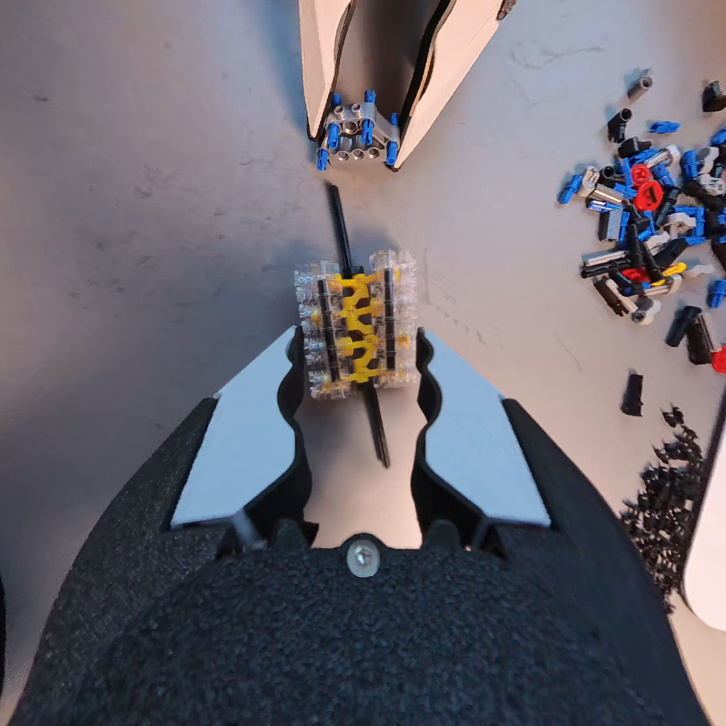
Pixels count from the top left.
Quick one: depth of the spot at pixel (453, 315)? 17.1 centimeters.
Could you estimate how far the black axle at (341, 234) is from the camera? 16.3 centimeters.
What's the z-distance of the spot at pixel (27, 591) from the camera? 15.4 centimeters.
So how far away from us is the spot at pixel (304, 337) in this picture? 14.2 centimeters.
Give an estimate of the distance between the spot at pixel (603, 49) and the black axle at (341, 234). 18.9 centimeters.
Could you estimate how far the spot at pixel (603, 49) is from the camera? 17.6 centimeters.
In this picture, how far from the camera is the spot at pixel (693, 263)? 18.1 centimeters.
